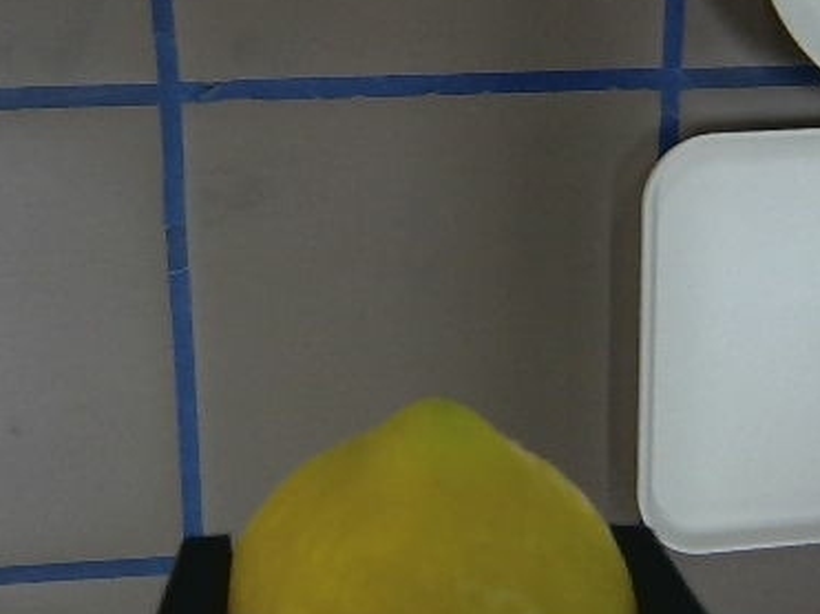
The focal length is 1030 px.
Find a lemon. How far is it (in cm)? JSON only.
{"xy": [434, 590], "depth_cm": 12.2}
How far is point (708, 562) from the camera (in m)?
0.548
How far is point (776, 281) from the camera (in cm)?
51.5
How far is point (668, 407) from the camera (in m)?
0.524
